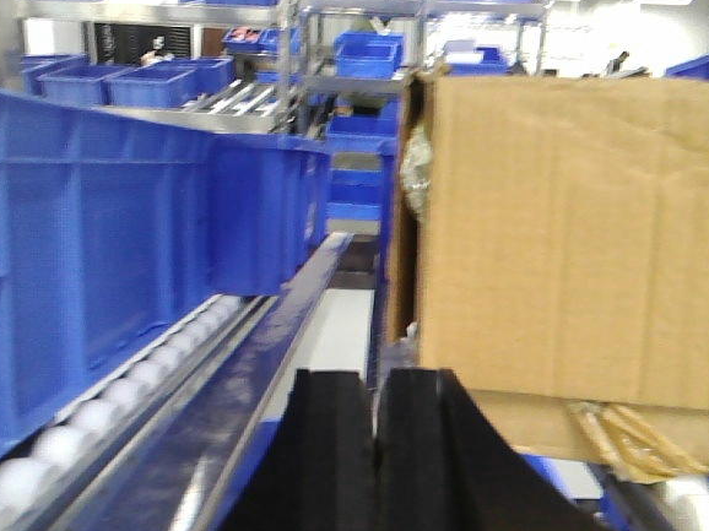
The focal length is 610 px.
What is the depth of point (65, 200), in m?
0.335
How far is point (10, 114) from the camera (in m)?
0.279
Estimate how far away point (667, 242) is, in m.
0.299
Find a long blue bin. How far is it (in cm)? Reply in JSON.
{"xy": [129, 232], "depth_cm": 42.2}
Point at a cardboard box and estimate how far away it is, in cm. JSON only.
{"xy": [583, 232], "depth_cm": 30.3}
